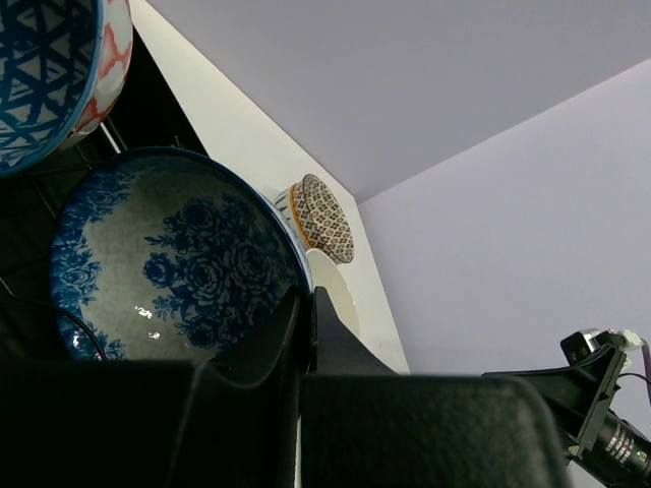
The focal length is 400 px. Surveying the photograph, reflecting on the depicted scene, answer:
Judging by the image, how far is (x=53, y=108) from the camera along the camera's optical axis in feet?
0.57

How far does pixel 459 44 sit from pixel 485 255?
389 mm

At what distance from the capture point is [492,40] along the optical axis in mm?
616

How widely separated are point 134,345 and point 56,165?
0.410ft

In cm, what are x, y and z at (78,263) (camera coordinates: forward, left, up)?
(16.7, 10.4, -0.7)

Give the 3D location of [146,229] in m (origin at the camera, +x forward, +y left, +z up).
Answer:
(0.171, 0.076, 0.007)

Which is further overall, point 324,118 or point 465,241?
point 465,241

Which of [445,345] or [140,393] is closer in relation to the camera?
[140,393]

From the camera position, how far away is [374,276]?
2.623 feet

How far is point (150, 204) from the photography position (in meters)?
0.17

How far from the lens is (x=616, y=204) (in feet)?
2.29

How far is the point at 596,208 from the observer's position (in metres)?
0.71

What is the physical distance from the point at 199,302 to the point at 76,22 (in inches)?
5.27

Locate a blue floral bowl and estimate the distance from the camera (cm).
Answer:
[174,265], 17.9 cm

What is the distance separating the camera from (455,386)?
33 mm

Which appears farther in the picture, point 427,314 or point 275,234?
point 427,314

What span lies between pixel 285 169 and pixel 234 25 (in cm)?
20.3

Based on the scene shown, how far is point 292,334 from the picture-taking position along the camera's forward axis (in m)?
0.10
